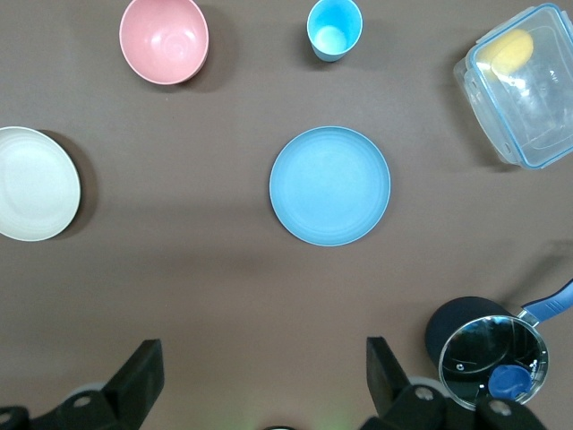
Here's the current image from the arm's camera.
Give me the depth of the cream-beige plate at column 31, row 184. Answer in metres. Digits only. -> 0.603
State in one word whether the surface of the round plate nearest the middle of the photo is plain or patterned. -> Plain
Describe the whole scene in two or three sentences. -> Kitchenware is spread out on a plain grey-brown surface, with a pink bowl, a blue cup, a white plate and a blue plate set apart from one another. A clear lidded container with something yellow inside sits at the upper right, and a dark pot with a glass lid and a blue handle is at the lower right. Two black gripper fingers reach in from the bottom edge and aren't visibly holding anything.
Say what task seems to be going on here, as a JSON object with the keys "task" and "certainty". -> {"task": "tabletop handling of kitchenware with a gripper", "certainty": "low"}
